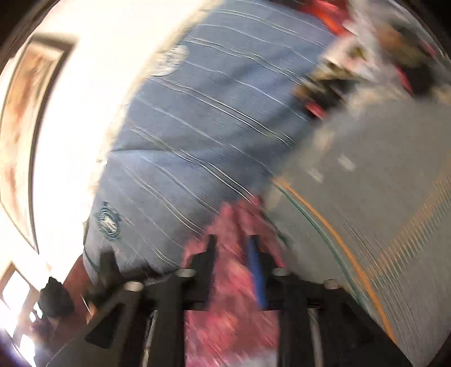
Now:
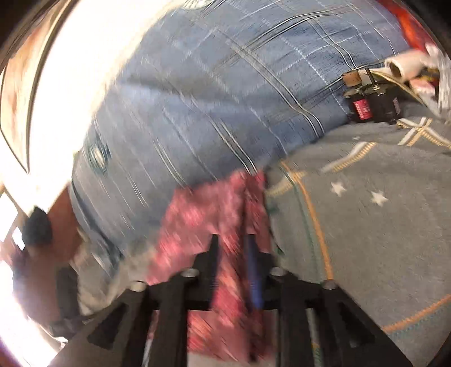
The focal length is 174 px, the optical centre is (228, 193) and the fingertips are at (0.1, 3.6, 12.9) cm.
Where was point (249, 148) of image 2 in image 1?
[241, 179]
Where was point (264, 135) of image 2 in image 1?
[250, 165]
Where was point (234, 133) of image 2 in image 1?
[226, 171]
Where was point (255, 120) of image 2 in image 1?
[240, 155]
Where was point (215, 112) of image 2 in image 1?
[206, 158]
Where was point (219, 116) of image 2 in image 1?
[209, 160]
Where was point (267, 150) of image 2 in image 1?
[256, 176]
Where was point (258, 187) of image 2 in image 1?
[256, 208]
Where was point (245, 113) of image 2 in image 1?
[230, 151]
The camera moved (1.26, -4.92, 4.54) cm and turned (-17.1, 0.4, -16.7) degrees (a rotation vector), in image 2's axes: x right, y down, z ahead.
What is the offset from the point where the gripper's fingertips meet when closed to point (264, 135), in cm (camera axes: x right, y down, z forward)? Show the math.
Same point in image 1: (250, 165)
Lens distortion: too large to triangulate
Estimated depth ≈ 31.0 cm
Right of the camera ≈ 6.8 cm
Down from the camera ≈ -10.9 cm
Offset = (right, down, depth) − fingertips = (6.8, -10.9, 31.0) − (0.1, 3.6, 12.9) = (6.7, -14.5, 18.1) cm
Between the fingers? no
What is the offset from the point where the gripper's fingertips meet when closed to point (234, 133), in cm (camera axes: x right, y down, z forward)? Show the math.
Same point in image 1: (226, 171)
Lens distortion: too large to triangulate
Estimated depth ≈ 32.2 cm
Right of the camera ≈ 1.3 cm
Down from the camera ≈ -11.6 cm
Offset = (right, down, depth) − fingertips = (1.3, -11.6, 32.2) − (0.1, 3.6, 12.9) = (1.2, -15.2, 19.3) cm
Between the fingers? no
